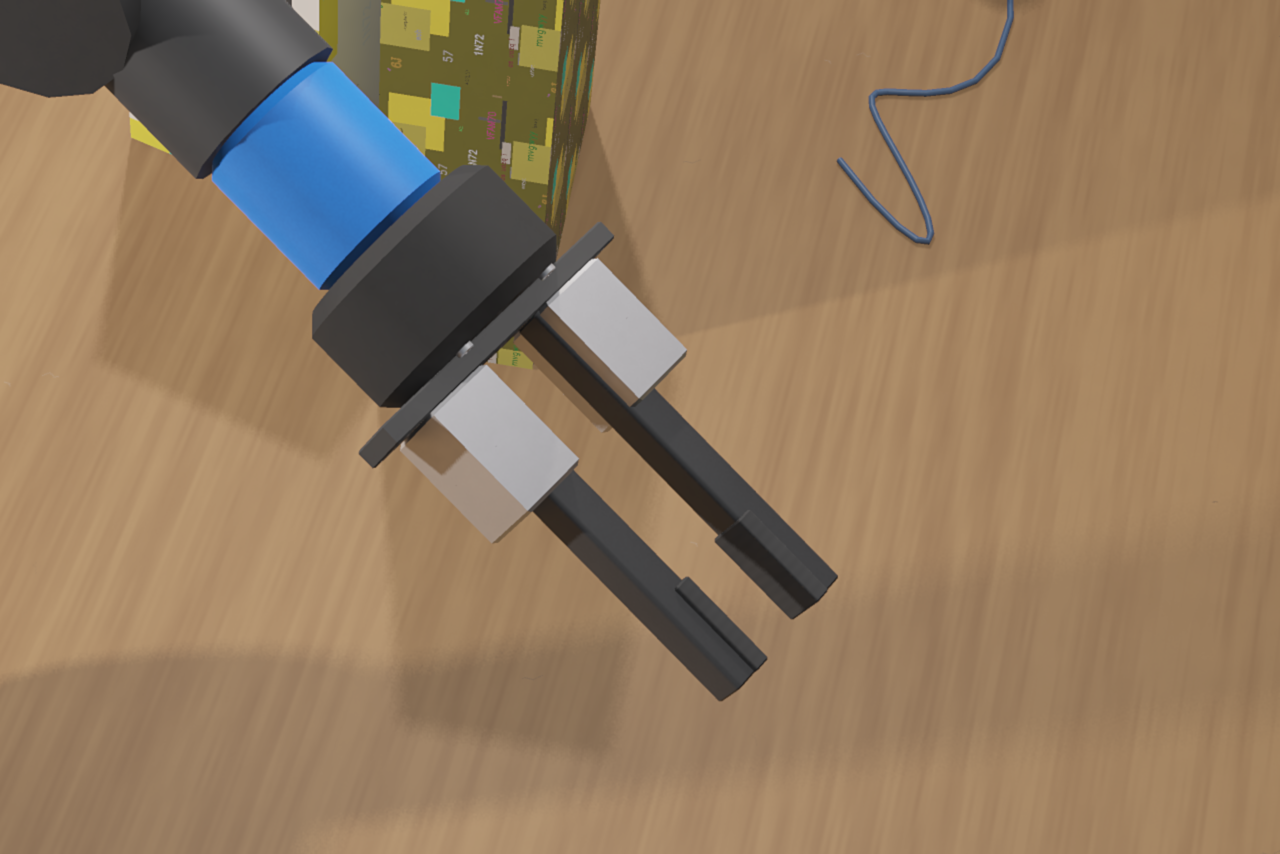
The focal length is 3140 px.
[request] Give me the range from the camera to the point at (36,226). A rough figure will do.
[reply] 1.3 m
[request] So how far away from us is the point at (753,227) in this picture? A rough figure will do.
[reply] 1.3 m
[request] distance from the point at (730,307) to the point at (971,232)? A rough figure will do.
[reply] 0.1 m
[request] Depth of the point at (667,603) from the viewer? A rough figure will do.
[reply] 0.8 m
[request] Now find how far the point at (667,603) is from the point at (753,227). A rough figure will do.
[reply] 0.6 m
